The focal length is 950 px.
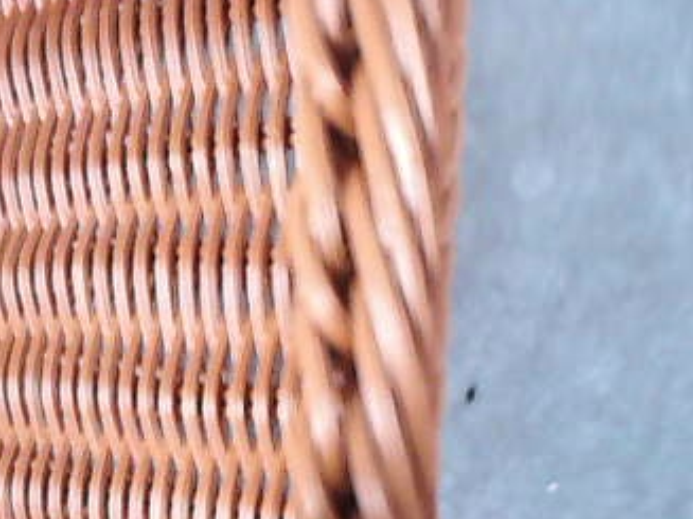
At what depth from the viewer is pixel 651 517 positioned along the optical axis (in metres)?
0.219

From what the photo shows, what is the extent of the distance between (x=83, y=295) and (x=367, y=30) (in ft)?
0.436

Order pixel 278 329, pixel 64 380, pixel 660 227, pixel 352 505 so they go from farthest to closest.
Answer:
pixel 660 227 → pixel 64 380 → pixel 278 329 → pixel 352 505

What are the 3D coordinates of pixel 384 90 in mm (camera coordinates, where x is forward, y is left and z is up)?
(93, -4, 16)

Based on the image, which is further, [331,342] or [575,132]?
[575,132]

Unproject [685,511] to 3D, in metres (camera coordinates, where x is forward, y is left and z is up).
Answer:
(0.217, -0.079, -0.059)

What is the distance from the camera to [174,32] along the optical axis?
0.674 feet

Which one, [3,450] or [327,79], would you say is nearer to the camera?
[327,79]

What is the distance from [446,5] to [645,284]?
0.154 meters

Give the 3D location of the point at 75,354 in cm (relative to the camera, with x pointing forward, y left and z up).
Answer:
(21.0, 5.9, -2.1)

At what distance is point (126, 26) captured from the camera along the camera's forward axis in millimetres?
214

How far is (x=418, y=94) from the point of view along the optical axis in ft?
0.306

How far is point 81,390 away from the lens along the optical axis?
208mm

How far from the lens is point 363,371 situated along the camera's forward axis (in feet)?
0.300

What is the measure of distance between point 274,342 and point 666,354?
0.102 m

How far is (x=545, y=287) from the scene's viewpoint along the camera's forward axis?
241 mm

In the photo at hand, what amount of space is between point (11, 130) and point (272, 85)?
77 millimetres

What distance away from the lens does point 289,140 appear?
0.185 metres

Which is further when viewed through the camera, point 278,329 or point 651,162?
point 651,162

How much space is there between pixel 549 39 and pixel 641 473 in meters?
0.115

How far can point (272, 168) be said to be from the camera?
186 millimetres

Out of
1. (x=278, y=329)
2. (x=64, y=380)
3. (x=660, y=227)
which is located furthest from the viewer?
(x=660, y=227)
